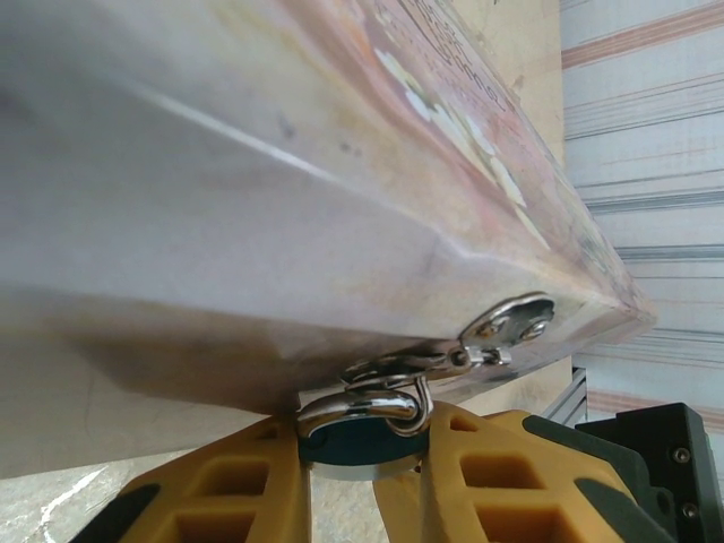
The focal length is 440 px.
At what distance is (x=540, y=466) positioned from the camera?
0.066 m

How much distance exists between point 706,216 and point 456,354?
2.162 feet

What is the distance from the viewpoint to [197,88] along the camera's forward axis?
0.035 metres

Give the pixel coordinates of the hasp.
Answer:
(506, 321)

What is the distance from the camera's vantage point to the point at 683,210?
1.915 ft

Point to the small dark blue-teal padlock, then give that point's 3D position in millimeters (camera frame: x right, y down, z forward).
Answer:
(364, 442), at (1, 32, 80)

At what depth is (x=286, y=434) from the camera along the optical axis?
3.13 inches

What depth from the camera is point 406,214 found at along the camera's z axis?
0.164 ft

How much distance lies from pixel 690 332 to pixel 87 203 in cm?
73.7

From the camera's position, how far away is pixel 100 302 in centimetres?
4.8

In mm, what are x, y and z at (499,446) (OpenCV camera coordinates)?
(24, 29, 73)

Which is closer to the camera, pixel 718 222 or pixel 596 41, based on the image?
pixel 718 222

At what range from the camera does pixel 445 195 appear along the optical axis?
2.23 inches

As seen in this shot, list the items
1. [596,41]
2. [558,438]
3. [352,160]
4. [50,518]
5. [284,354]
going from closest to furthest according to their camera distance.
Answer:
1. [352,160]
2. [284,354]
3. [558,438]
4. [50,518]
5. [596,41]

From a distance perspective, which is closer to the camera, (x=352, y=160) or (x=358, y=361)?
(x=352, y=160)

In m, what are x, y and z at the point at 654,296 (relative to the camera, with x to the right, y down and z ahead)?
(0.418, 0.040, 0.615)

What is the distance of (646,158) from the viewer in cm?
60.5

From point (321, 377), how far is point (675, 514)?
0.120 meters

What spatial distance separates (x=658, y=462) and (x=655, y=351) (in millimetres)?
588
